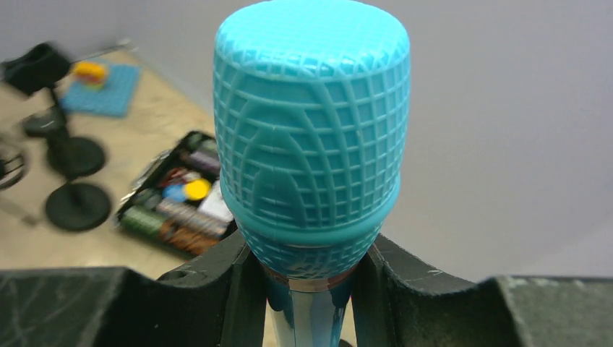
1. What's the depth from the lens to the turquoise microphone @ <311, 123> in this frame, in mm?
55 mm
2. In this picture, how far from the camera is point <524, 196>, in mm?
549 mm
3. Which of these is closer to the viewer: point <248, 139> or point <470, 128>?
point <248, 139>
